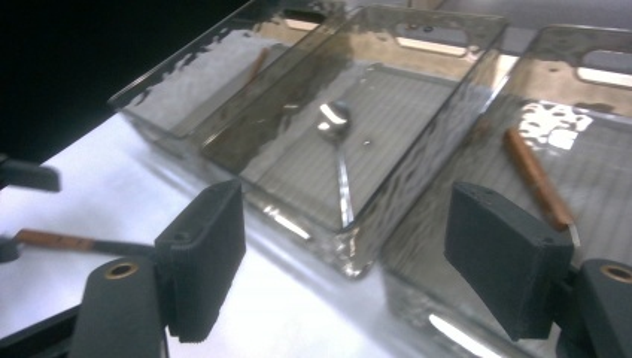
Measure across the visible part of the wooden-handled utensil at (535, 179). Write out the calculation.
Real size: about 9.4 cm
Edges: (506, 131), (567, 229)
Size in the image = sqrt((567 - 506)^2 + (229 - 131)^2) = 115 px
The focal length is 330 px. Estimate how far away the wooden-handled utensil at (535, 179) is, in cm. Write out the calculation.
Distance from the camera = focal length * real size / size in the image = 330 * 9.4 / 115 = 27.0 cm
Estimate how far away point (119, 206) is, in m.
0.36
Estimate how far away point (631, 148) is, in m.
0.27
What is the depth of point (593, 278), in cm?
6.1
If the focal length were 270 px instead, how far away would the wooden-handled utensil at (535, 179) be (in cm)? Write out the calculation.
Distance from the camera = focal length * real size / size in the image = 270 * 9.4 / 115 = 22.1 cm
